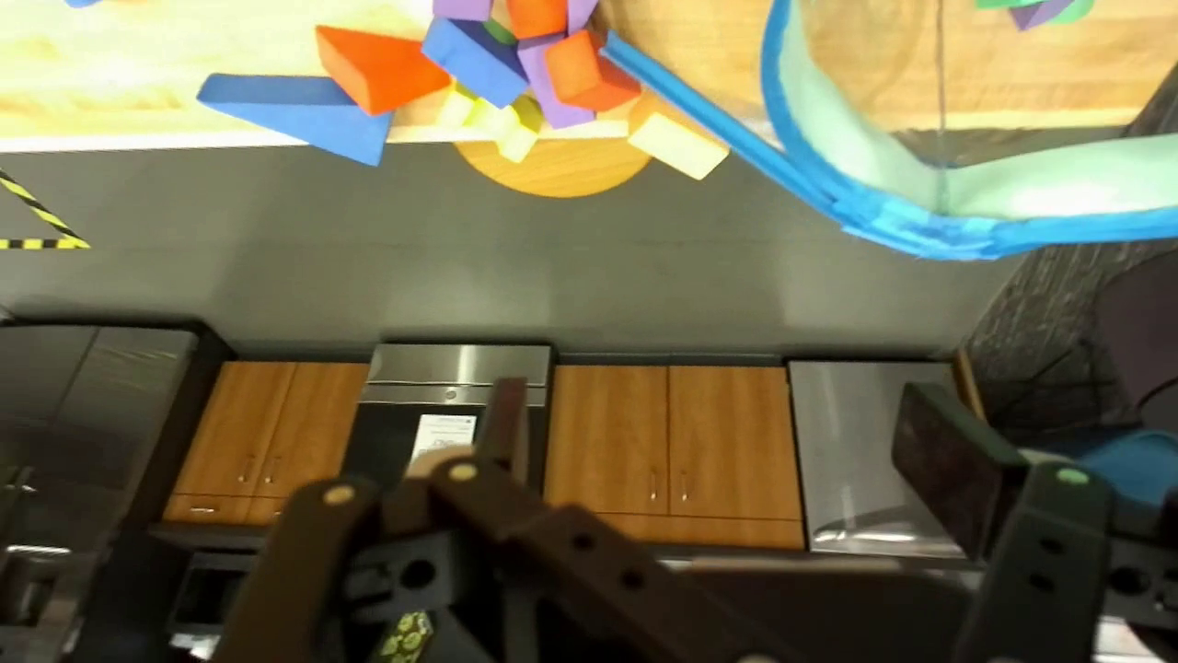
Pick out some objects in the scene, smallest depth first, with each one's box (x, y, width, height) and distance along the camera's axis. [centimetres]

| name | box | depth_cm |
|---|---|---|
| orange block | [546, 30, 95, 82] | 45.4 |
| purple block | [518, 34, 77, 95] | 47.4 |
| blue block | [422, 18, 106, 91] | 49.0 |
| orange block | [316, 26, 134, 89] | 50.2 |
| yellow block | [437, 81, 43, 47] | 52.2 |
| yellow block | [628, 90, 102, 90] | 52.2 |
| blue block | [197, 74, 195, 92] | 53.8 |
| yellow block | [467, 97, 76, 66] | 53.9 |
| round wooden board | [455, 139, 196, 59] | 104.2 |
| wooden cabinet | [545, 366, 259, 183] | 230.1 |
| stainless steel dishwasher | [342, 343, 211, 148] | 254.2 |
| wooden cabinet | [164, 362, 203, 163] | 254.3 |

